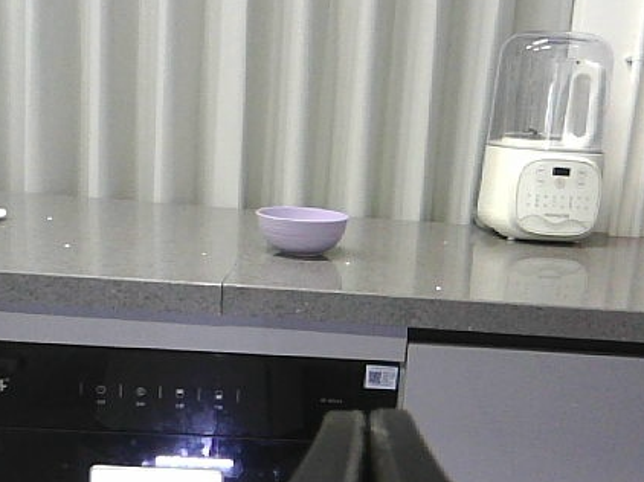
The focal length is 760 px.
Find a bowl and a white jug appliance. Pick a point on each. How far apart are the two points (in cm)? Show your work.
Bowl: at (298, 231), depth ≈ 105.7 cm
White jug appliance: at (542, 156), depth ≈ 130.9 cm
Difference across the image ≈ 42.3 cm
Depth difference = 130.9 - 105.7 = 25.2 cm
Distance = √(difference across the image² + depth difference²) = √(42.3² + 25.2²) = 49.2 cm
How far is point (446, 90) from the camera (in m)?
1.521
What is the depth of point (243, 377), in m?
0.922
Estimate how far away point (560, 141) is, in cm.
135.2
